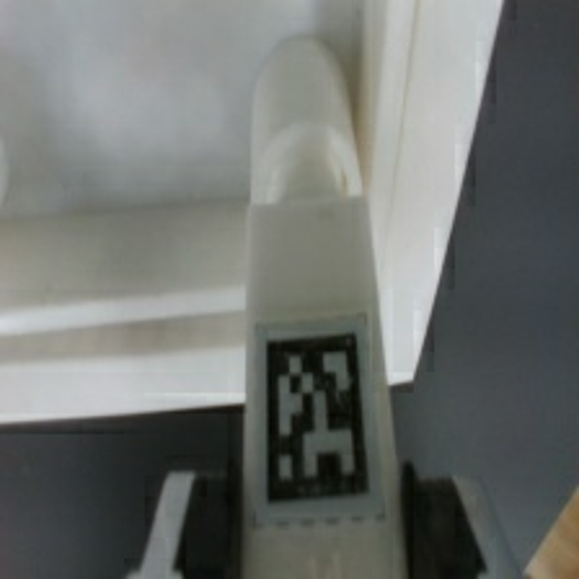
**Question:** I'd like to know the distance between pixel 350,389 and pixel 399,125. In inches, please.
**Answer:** Somewhere around 2.2 in.

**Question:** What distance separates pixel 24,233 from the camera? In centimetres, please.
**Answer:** 14.8 cm from the camera.

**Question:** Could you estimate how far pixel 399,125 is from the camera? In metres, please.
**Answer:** 0.116 m, roughly.

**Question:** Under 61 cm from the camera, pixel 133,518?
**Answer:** Yes.

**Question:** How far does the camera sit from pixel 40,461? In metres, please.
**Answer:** Roughly 0.223 m from the viewpoint.

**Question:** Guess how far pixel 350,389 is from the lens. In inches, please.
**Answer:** About 3.0 in from the camera.

